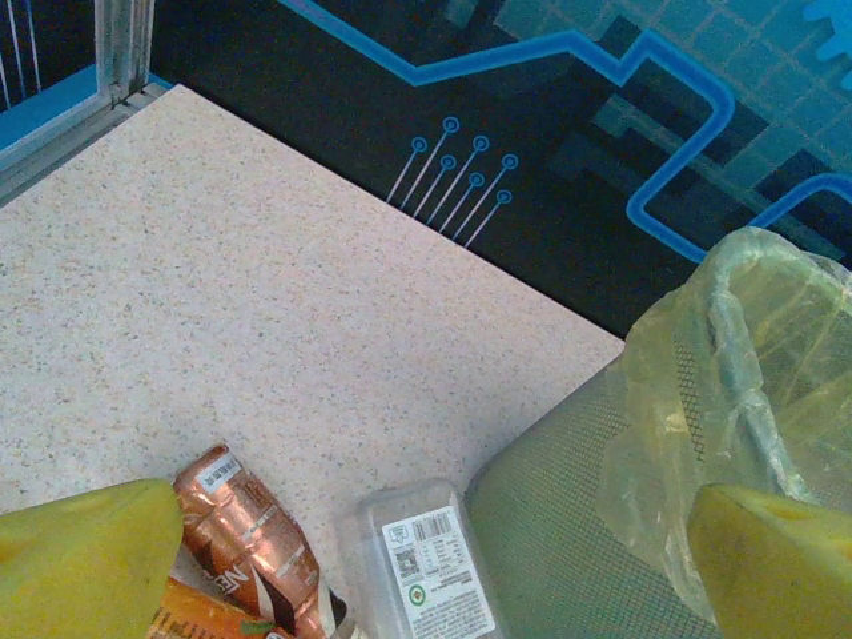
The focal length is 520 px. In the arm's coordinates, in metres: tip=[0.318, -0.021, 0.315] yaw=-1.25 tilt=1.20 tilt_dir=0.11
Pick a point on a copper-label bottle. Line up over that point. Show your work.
Copper-label bottle: pixel (246, 534)
Going straight down, the gripper lands: below the picture
Gap right in the picture ≈ 0.008 m
Gap up in the picture ≈ 0.059 m
Picture right, in the arm's axes = (cos(yaw), sin(yaw)) = (cos(-1.25), sin(-1.25)) = (0.315, -0.949)
Picture up, in the arm's axes = (-sin(yaw), cos(yaw)) = (0.949, 0.315)
Move = gap right · picture right + gap up · picture up = 0.008 · (0.315, -0.949) + 0.059 · (0.949, 0.315) = (0.059, 0.011) m
Target = tip + move = (0.318, -0.021) + (0.059, 0.011) = (0.377, -0.010) m
Length of the move = √(0.059² + 0.011²) = 0.060 m
Already lined up (within 0.02 m)? 0.060 ≥ 0.02, so no
